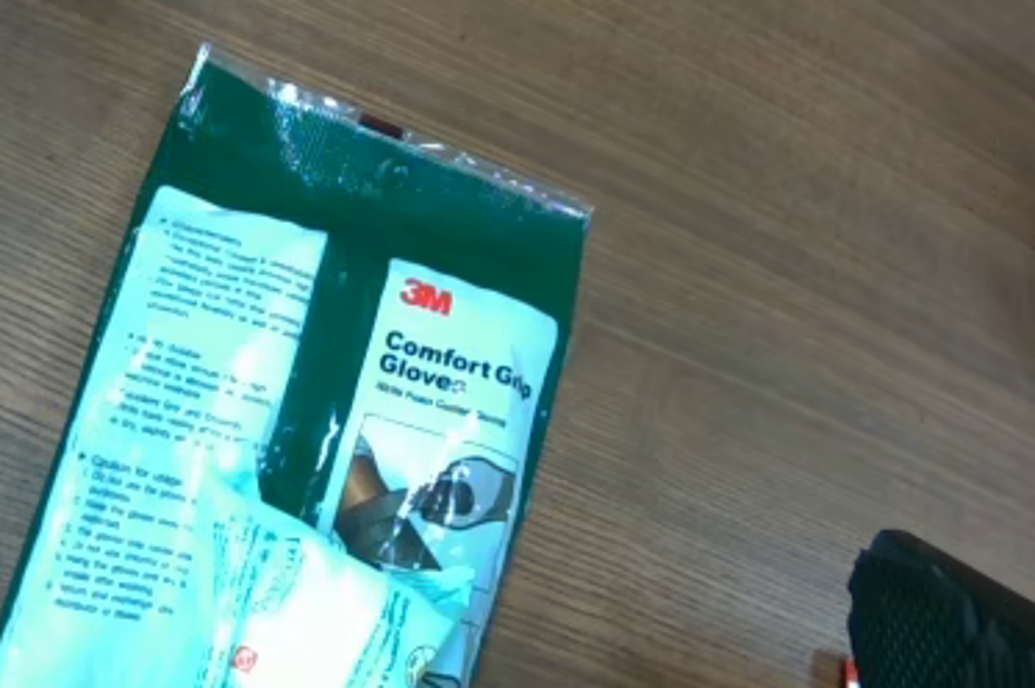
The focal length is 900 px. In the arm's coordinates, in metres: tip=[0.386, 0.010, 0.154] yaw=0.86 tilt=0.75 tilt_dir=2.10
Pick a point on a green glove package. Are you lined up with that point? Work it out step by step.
Green glove package: pixel (312, 459)
Going straight down, the gripper lands at: (227, 531)
Offset right in the image ≈ 0.023 m
Offset up in the image ≈ 0.020 m
Image right, in the arm's axes = (cos(yaw), sin(yaw)) = (cos(0.86), sin(0.86)) = (0.652, 0.758)
Image up, in the arm's axes = (-sin(yaw), cos(yaw)) = (-0.758, 0.652)
Move = offset right × image right + offset up × image up = 0.023 × (0.652, 0.758) + 0.020 × (-0.758, 0.652) = (0.000, 0.030) m
Target = tip + move = (0.386, 0.010) + (0.000, 0.030) = (0.386, 0.040) m
Length of the move = √(0.000² + 0.030²) = 0.030 m
Lined up (within 0.02 m)? 0.030 ≥ 0.02, so no
